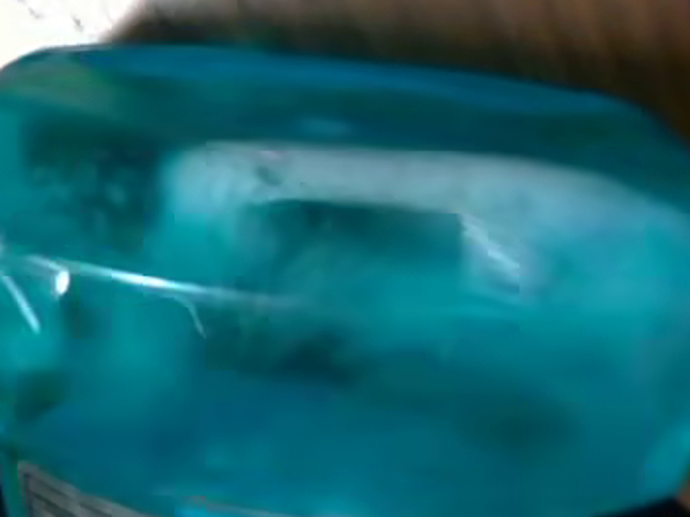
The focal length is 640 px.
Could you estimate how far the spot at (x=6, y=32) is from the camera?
Approx. 2.8 inches.
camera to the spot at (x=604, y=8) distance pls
Approx. 2.7 inches.
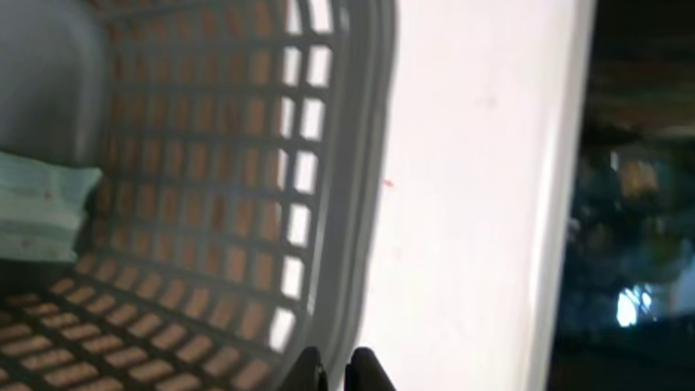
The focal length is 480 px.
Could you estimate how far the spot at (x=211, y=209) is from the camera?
Approx. 13.8 inches.
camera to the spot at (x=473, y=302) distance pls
Approx. 23.0 inches.
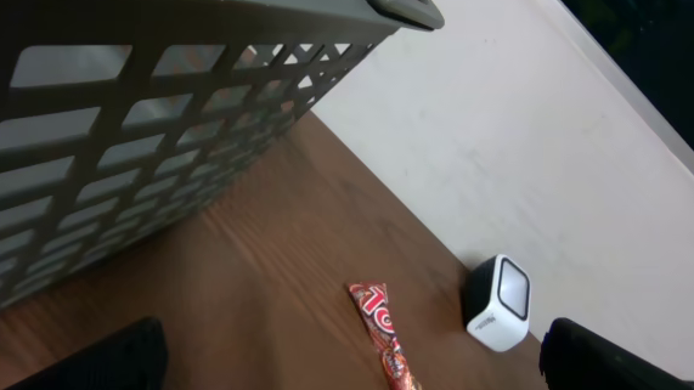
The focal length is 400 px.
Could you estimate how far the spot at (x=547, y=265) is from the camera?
Approx. 25.9 inches.
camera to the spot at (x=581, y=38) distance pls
Approx. 21.4 inches.
